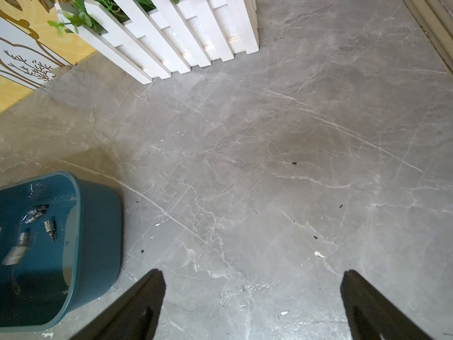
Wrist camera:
How far should the hand move laterally to line up with the white fence planter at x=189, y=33 (inches)? Round it. Spell it out.
three inches left
fingertips to the white fence planter, forward component along the tool axis only (inches)? Round it. Spell it out.
nine inches
Which way and how far, horizontally and vertically, to line the fingers up with the dark teal storage box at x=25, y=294 (inches)? Round it. Spell it out.
fourteen inches left, eight inches down
how about the white fence planter, up or down from the gripper's centerline in the gripper cam?
up
Is the dark teal storage box still farther away than 9.3 inches along the line the tool tip is pointing? True or false?
false
